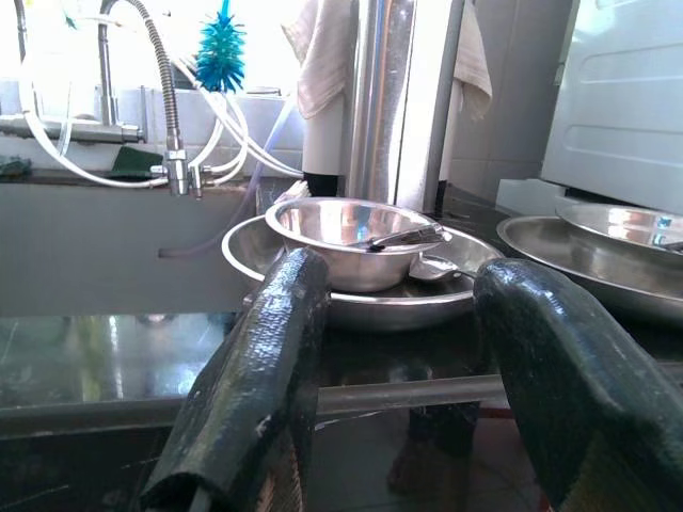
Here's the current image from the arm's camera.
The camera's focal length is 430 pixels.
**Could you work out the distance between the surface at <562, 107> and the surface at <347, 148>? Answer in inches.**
13 in

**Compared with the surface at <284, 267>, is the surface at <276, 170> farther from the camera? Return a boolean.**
True

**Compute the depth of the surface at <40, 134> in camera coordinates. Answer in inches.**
22 in

